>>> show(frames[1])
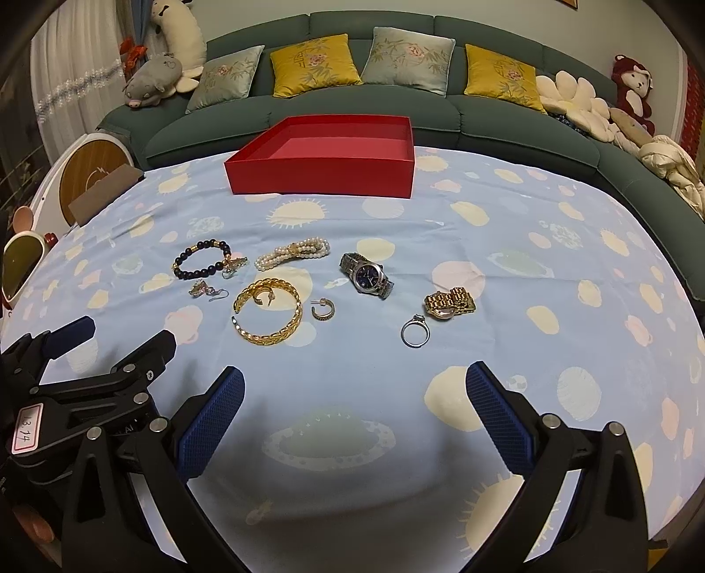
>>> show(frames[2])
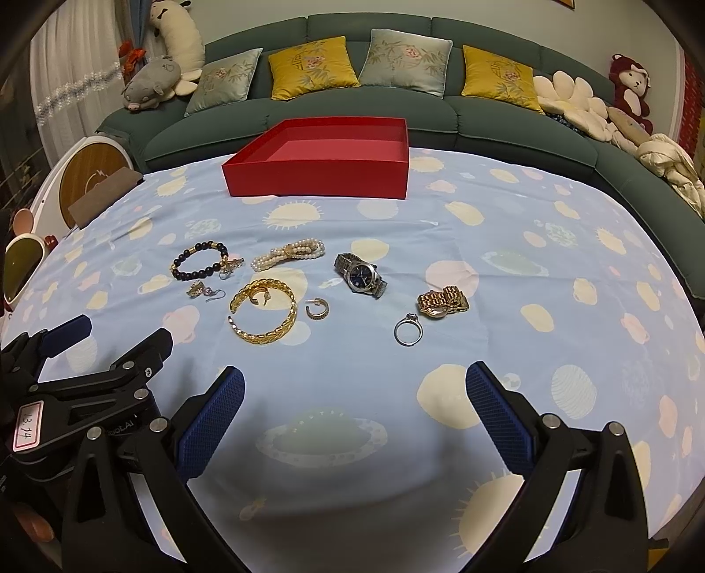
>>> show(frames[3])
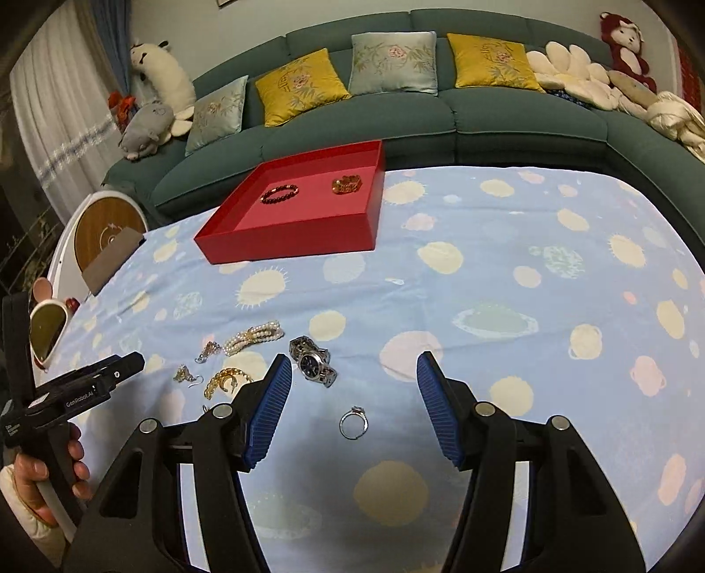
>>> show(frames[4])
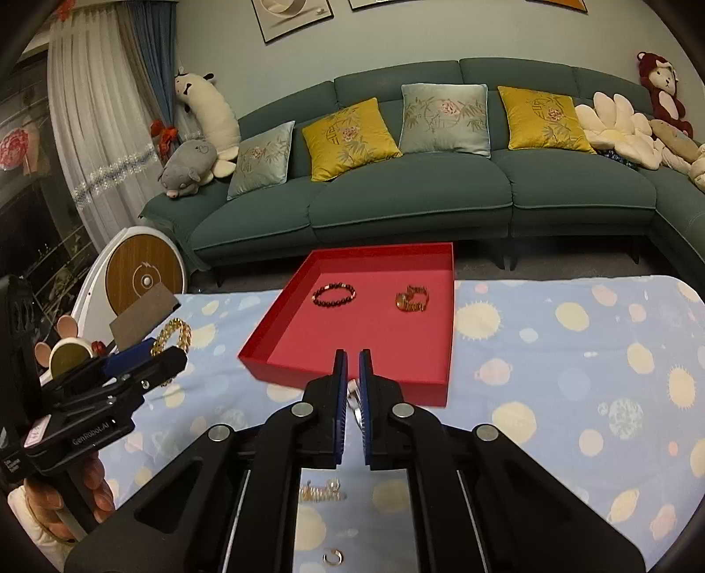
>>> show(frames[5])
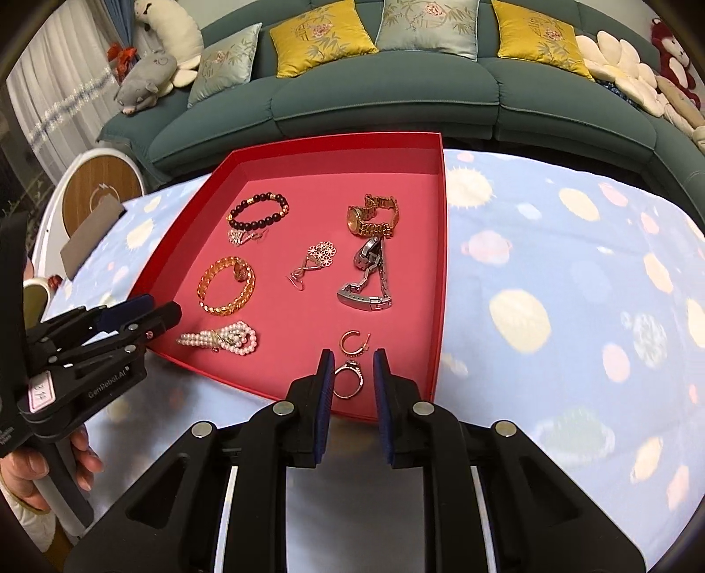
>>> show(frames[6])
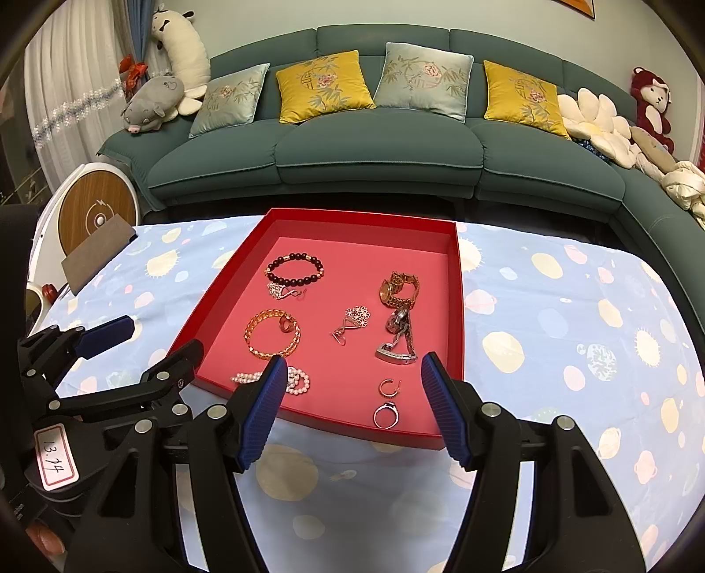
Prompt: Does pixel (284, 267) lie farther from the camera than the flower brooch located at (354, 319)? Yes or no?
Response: Yes.

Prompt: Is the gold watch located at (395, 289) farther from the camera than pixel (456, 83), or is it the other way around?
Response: Pixel (456, 83).

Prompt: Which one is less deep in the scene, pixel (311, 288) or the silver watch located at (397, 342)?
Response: The silver watch located at (397, 342).

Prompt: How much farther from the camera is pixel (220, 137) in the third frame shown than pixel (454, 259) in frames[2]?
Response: 906 mm.

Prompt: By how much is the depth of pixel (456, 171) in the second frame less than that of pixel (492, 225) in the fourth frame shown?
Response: 438 mm.

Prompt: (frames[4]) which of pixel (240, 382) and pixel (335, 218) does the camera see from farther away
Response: Pixel (335, 218).

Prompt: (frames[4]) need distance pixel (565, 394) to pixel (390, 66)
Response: About 1630 mm.

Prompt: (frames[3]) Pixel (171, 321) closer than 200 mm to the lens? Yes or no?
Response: No.

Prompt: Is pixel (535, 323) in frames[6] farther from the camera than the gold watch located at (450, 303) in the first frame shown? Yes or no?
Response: Yes.

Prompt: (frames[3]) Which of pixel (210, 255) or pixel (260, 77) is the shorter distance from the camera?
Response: Pixel (210, 255).

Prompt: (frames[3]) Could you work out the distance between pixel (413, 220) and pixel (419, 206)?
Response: About 34 mm.

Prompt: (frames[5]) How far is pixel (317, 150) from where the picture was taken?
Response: About 266 mm.

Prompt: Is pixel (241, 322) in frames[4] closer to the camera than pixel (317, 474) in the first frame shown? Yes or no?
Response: No.

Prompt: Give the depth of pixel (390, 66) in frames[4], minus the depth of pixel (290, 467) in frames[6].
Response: 957 mm.

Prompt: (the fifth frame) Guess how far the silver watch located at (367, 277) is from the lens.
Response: About 197 mm.

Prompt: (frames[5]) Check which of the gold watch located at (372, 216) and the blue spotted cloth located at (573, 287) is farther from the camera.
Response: The gold watch.

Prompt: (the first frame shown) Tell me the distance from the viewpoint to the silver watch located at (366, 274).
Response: About 212 mm.

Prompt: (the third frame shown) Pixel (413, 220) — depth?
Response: About 313 mm.

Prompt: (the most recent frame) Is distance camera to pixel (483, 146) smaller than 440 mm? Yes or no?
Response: No.

